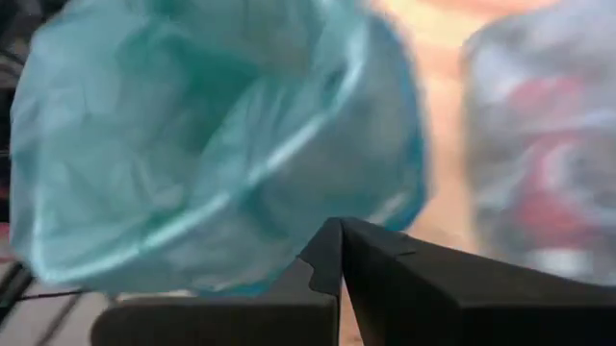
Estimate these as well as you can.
**Question:** From point (551, 125), how far is point (586, 232)? Answer in m. Leave out the unit.
**Answer:** 0.109

**Question:** the camera and point (586, 232) more than 0.7 meters apart? True or false?
**Answer:** false

**Question:** how far away is point (558, 113) from point (547, 28)
Answer in m. Leave out the unit.
**Answer:** 0.081

**Question:** Say the depth of point (558, 113). Answer in m. Leave out the unit.
**Answer:** 0.287

**Question:** At what distance from the camera does point (512, 216) appear? Answer in m. Leave out the unit.
**Answer:** 0.327

**Question:** What's the distance to point (547, 28) from the camera position? Answer in m. Leave out the unit.
**Answer:** 0.288

